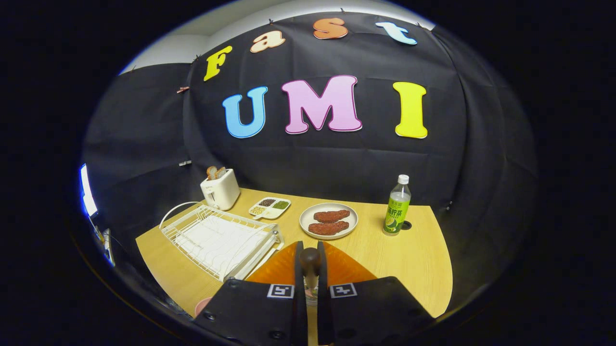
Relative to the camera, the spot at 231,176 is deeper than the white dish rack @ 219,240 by eleven inches.
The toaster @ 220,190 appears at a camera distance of twenty-three inches.
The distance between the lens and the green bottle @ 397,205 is fifteen inches.
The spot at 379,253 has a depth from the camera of fourteen inches.
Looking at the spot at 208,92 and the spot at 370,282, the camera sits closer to the spot at 370,282.
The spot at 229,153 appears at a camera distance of thirty-three inches.
